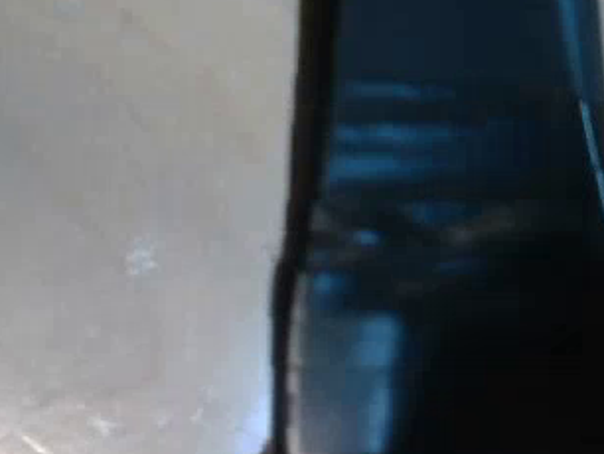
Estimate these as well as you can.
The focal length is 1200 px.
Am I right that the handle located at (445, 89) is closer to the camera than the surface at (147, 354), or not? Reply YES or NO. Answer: YES
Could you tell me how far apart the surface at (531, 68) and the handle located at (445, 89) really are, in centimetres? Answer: 0.6 centimetres
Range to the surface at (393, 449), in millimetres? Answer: 82 millimetres
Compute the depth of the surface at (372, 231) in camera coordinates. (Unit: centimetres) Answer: 8.3 centimetres
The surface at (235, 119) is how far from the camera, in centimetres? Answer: 18.4 centimetres
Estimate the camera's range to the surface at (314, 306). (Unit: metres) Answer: 0.083 metres
